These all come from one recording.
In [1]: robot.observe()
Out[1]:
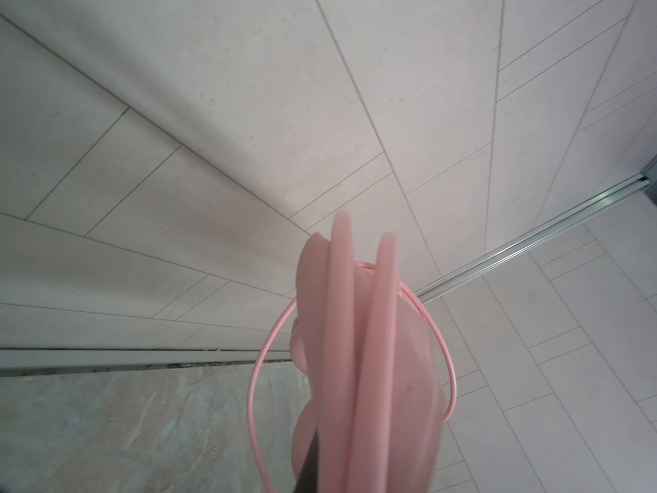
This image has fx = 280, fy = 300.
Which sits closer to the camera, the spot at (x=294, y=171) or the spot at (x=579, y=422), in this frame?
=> The spot at (x=294, y=171).
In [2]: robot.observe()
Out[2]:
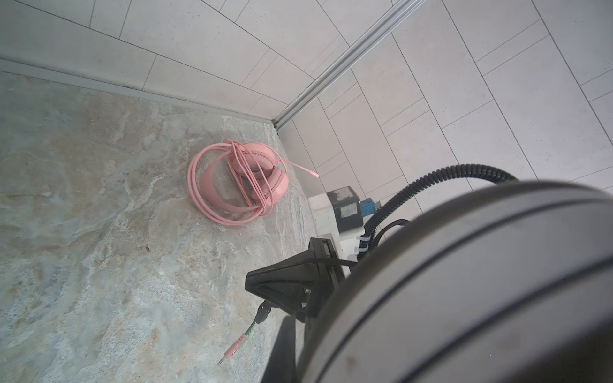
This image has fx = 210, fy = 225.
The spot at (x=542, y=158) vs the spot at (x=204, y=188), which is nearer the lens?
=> The spot at (x=204, y=188).
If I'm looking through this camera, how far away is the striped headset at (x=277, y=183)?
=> Around 49.8cm.
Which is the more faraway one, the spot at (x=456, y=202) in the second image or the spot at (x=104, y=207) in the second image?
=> The spot at (x=104, y=207) in the second image.
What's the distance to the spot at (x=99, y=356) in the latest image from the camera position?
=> Around 25.1cm.
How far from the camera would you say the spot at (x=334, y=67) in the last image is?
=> Around 68.8cm.
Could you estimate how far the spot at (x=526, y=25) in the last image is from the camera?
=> Around 47.8cm.
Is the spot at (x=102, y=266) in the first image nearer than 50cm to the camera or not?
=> Yep.
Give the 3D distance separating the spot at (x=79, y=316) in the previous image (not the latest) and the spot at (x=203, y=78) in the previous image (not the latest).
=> Around 32.5cm.
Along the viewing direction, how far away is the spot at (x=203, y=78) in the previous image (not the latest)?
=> Around 19.1cm.
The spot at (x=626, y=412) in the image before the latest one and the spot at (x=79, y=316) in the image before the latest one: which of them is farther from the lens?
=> The spot at (x=626, y=412) in the image before the latest one.
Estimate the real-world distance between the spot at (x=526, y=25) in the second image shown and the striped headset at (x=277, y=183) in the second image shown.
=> Around 64.6cm.
